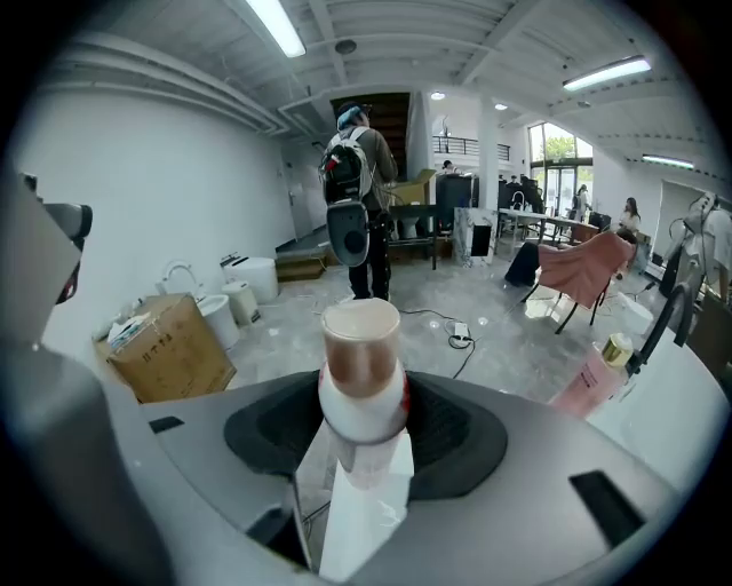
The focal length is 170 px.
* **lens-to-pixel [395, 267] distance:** 8.2 ft
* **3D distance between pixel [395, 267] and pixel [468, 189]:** 6.0 ft
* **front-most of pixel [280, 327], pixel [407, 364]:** Pixel [407, 364]
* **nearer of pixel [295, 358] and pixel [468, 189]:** Pixel [295, 358]
